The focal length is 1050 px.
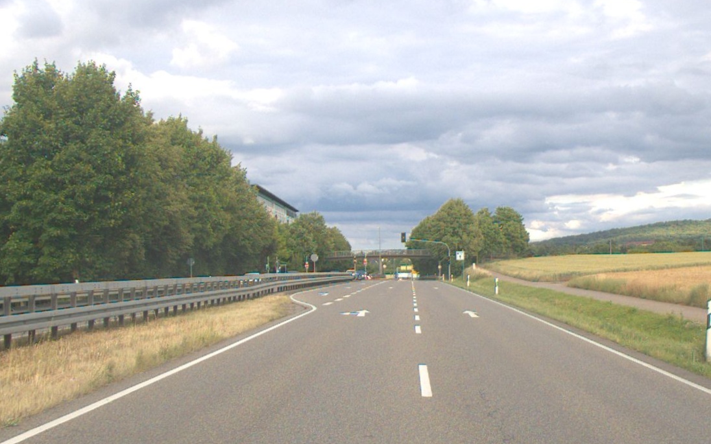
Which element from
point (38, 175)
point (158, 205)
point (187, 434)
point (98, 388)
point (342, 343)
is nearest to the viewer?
point (187, 434)

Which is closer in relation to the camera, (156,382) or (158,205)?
(156,382)

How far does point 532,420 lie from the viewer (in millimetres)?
10358

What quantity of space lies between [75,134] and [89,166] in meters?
2.11

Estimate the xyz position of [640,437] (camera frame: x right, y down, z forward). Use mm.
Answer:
(2575, 1854, 9316)

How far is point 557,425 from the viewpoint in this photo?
1002 centimetres

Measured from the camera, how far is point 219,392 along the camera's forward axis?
12619 mm

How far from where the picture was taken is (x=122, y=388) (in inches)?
509

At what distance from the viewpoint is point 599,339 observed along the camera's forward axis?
846 inches

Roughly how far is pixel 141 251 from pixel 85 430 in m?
65.8

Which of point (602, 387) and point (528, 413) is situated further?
point (602, 387)

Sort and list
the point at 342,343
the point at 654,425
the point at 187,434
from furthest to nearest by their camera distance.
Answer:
the point at 342,343
the point at 654,425
the point at 187,434

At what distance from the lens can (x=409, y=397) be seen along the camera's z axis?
39.9 ft

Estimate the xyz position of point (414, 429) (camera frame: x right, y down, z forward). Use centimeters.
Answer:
(55, 186, 980)

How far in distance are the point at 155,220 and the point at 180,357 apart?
52084 mm

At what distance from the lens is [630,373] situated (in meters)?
14.9

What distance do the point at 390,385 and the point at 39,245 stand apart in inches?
1959

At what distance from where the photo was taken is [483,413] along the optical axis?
10.9 meters

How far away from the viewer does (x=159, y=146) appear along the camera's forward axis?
7534 cm

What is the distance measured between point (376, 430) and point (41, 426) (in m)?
3.17

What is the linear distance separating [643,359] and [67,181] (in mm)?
45463

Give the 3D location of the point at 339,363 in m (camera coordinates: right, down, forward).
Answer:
(-0.25, 2.11, 16.31)
